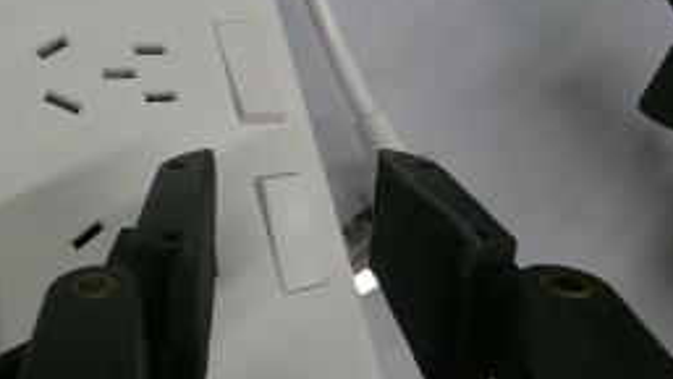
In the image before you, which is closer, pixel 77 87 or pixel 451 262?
pixel 451 262

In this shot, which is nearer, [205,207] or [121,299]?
[121,299]

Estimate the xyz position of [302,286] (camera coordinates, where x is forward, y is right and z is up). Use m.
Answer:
(0.139, -0.009, -0.024)

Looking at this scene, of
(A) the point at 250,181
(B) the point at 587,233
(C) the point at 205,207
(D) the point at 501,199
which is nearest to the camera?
(C) the point at 205,207

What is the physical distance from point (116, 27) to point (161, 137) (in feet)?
0.098

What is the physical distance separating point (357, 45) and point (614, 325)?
0.528 ft

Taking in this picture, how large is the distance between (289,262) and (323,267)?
0.010 metres

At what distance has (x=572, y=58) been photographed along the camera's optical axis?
0.991 ft

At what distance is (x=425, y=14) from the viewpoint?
0.243 metres

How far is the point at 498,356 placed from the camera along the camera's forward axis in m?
0.082

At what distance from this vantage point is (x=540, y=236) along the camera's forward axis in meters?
0.244

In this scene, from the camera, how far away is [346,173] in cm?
19.3

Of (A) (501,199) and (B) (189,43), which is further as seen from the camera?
(A) (501,199)

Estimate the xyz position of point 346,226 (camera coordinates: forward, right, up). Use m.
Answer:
(0.172, 0.002, -0.011)

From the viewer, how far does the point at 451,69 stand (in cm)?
24.2

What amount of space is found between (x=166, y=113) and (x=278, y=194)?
3.4 centimetres

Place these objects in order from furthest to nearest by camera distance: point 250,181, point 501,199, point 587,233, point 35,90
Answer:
1. point 587,233
2. point 501,199
3. point 250,181
4. point 35,90

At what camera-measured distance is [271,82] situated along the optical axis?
15.0 centimetres

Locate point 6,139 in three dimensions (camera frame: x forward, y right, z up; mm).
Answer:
(111, -69, 10)

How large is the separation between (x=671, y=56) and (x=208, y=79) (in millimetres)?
137

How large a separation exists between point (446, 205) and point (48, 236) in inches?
3.09

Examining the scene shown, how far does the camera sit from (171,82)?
5.33 inches

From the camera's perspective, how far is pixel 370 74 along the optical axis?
0.214 meters
